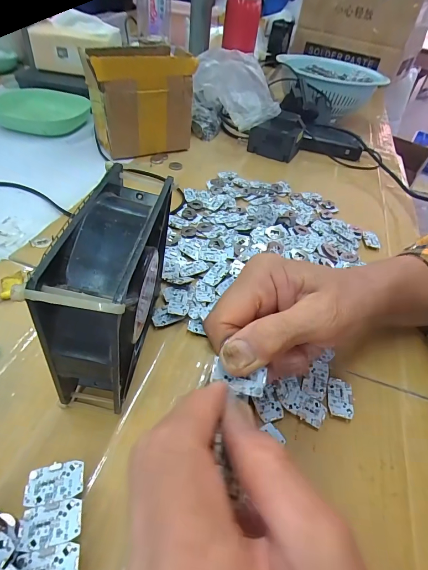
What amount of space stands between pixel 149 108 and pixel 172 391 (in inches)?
15.15

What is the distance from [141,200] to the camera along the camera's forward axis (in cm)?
20.7

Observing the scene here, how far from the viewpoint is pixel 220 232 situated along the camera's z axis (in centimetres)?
35.7

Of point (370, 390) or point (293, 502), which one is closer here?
point (293, 502)

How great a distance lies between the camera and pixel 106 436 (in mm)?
203

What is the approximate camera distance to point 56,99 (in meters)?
0.543

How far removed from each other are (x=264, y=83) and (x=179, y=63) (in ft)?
0.492

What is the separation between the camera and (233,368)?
0.165 meters

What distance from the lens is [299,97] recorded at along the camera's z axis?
0.570 m

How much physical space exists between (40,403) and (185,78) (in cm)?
42.9

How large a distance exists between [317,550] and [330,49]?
128.2 centimetres

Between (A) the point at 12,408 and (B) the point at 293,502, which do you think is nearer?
(B) the point at 293,502

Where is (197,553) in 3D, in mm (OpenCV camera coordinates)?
(-4, 71, 84)

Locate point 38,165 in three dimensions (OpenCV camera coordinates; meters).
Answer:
(-0.261, -0.178, 0.472)

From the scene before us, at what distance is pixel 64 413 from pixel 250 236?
0.243 m

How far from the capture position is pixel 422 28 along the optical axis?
3.034ft

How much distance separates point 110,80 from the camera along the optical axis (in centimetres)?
38.7

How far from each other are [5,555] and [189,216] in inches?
12.45

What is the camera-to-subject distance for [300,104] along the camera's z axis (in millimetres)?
582

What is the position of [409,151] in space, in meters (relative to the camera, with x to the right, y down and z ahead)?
(0.878, -0.600, 1.421)

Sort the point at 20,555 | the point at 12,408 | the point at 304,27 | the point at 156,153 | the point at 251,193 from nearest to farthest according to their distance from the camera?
the point at 20,555
the point at 12,408
the point at 251,193
the point at 156,153
the point at 304,27

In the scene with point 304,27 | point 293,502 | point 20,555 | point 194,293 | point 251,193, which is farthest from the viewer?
point 304,27
